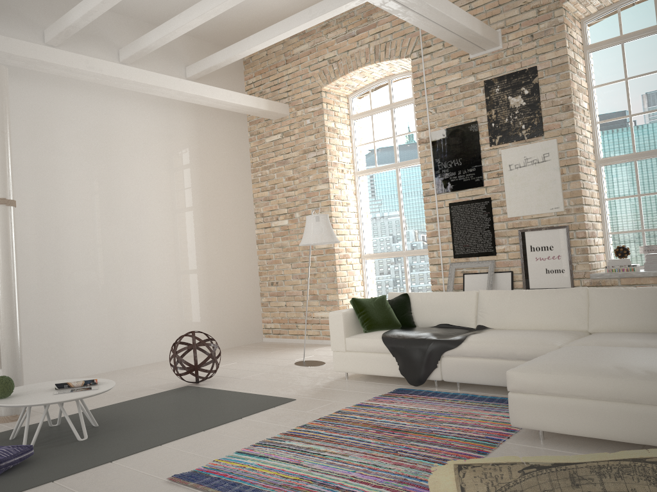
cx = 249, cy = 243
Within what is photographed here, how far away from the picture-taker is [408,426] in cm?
383

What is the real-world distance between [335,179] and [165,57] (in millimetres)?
3048

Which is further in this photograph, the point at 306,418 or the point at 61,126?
the point at 61,126

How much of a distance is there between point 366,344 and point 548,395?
217cm

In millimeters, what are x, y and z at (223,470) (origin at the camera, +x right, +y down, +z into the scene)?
(-148, 1289, 3238)

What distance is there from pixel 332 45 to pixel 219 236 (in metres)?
3.24

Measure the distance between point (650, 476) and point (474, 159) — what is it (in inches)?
192

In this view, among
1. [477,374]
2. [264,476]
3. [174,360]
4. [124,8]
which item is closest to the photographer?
[264,476]

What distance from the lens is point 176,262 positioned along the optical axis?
8140 millimetres

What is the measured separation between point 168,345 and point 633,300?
5451 mm

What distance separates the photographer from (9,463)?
3.44 meters

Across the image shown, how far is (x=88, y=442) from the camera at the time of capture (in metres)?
4.00

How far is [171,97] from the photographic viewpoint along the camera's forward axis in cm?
751

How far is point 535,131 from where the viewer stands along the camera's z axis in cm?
628

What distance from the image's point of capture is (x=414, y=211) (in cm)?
809

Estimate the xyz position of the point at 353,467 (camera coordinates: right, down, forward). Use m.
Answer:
(0.57, 1.23, 3.14)

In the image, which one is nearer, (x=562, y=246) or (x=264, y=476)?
(x=264, y=476)

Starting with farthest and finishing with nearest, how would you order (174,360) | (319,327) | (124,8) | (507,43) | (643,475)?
(319,327)
(124,8)
(507,43)
(174,360)
(643,475)

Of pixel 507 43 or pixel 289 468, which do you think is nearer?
pixel 289 468

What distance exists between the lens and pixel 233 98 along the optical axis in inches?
313

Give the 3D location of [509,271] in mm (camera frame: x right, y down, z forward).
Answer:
(2945, 320, 6476)

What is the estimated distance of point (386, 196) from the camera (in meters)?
8.40

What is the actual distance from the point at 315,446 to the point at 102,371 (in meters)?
4.26
